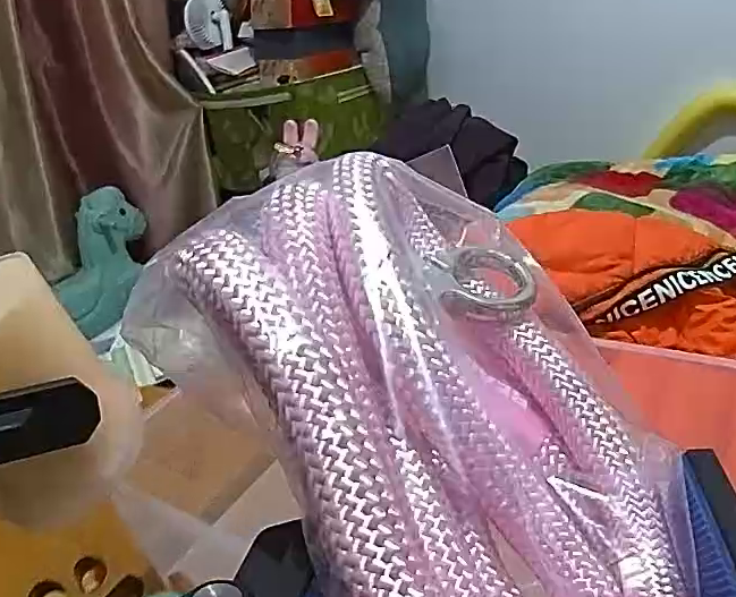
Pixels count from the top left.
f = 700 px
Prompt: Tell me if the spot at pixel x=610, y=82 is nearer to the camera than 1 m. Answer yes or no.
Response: No.

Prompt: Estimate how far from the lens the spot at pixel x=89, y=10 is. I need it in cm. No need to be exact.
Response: 177 cm.

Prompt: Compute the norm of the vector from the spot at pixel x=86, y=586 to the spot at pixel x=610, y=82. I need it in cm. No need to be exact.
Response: 176 cm.

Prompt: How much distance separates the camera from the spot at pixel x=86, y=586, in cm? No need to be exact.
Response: 32 cm.

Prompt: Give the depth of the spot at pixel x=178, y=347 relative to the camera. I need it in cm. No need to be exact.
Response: 10 cm.

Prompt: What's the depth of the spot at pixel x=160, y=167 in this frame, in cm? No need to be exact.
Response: 201 cm.

